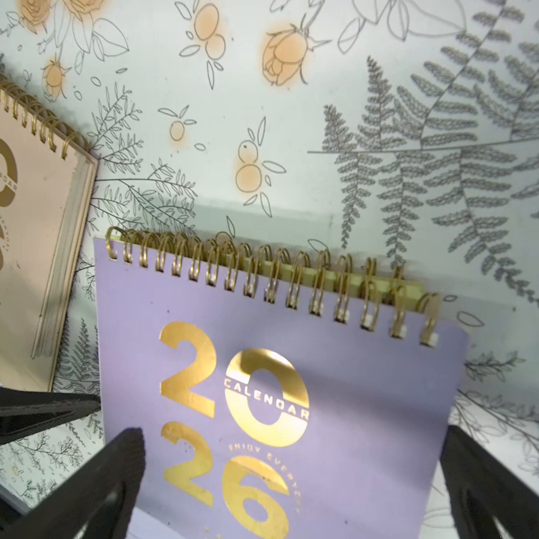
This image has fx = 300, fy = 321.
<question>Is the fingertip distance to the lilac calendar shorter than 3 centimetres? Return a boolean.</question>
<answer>true</answer>
